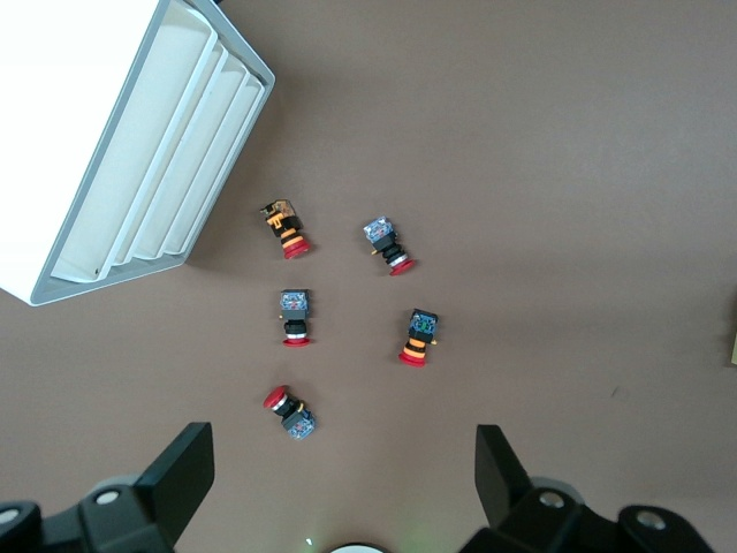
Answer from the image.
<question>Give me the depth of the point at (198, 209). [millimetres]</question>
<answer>Around 592 millimetres.</answer>
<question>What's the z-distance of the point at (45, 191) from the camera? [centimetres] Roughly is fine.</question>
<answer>Around 34 centimetres.</answer>
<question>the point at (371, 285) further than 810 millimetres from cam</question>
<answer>No.</answer>
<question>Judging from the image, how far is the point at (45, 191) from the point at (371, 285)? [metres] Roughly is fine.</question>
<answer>Around 0.40 metres.</answer>
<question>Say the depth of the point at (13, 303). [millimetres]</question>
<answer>Around 655 millimetres.</answer>
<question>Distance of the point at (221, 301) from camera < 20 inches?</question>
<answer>No.</answer>
